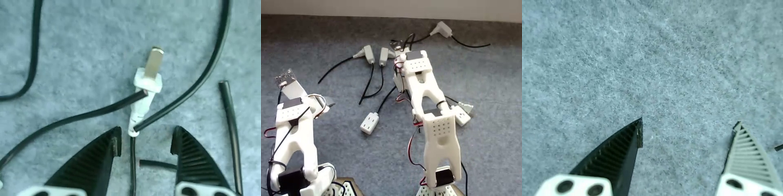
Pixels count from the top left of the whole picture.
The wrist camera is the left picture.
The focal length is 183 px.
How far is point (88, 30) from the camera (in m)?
0.103
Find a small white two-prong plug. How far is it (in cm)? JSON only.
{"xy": [146, 87], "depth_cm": 10.7}
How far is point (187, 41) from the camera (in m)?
0.104
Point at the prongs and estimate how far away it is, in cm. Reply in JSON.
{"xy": [154, 63], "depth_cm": 10.6}
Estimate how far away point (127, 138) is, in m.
0.127
